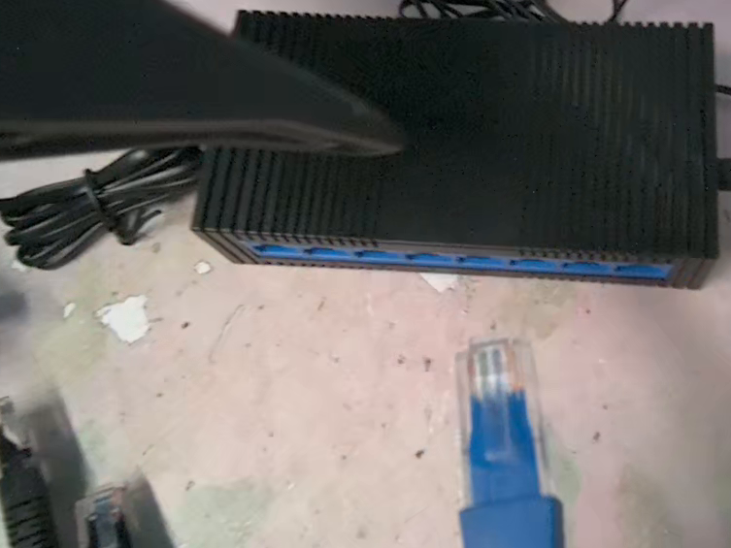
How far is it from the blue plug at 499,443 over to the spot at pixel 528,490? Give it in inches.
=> About 0.3 in.
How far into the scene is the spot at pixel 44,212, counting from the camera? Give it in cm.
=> About 22.4 cm.
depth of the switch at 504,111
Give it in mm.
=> About 178 mm.
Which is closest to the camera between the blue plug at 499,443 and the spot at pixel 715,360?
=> The blue plug at 499,443.
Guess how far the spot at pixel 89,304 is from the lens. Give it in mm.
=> About 223 mm.
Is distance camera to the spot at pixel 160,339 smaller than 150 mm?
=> Nope.
